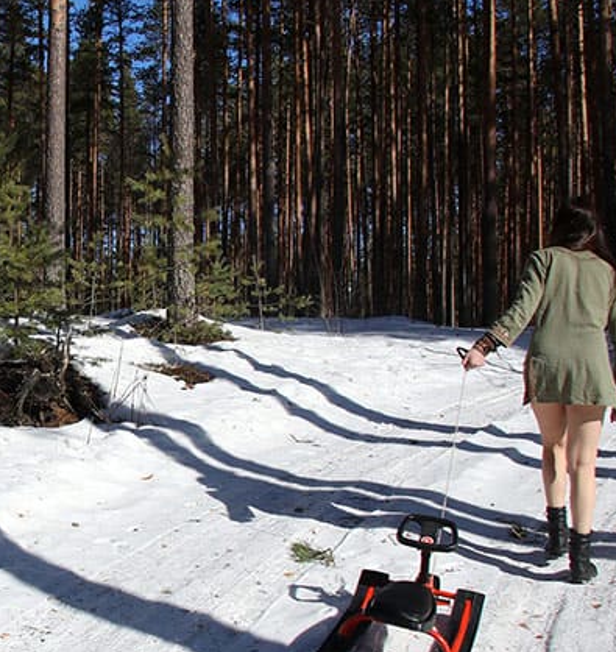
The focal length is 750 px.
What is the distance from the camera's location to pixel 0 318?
6.75m

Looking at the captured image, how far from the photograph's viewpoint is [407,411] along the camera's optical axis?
8.31 m

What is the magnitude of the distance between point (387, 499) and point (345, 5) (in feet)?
80.1

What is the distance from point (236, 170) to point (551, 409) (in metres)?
28.0

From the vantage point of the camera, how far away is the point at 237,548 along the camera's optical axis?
4252mm

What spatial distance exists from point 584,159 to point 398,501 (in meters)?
19.4

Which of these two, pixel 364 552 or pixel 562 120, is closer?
pixel 364 552

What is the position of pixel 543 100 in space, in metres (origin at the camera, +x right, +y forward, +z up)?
(9.08, 29.75, 8.63)

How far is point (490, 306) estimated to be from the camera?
1678 cm

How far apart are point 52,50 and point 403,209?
18.6 metres

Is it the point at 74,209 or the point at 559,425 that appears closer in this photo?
the point at 559,425

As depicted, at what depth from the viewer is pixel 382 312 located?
26668mm

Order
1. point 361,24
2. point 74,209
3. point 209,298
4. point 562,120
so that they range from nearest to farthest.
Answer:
1. point 209,298
2. point 562,120
3. point 361,24
4. point 74,209

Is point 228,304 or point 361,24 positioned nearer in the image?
point 228,304

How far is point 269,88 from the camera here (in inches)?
832

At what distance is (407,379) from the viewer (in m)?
9.69

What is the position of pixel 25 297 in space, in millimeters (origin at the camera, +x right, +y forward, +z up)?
(-2505, 6694, 250)

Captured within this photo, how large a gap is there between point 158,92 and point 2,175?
3262cm

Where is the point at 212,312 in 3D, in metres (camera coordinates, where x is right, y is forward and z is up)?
(-1.30, 10.33, 0.17)

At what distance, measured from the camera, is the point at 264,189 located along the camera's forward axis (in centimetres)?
2115

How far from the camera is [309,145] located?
2636 cm

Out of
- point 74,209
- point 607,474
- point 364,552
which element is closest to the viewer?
point 364,552

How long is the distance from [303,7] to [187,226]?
1645cm
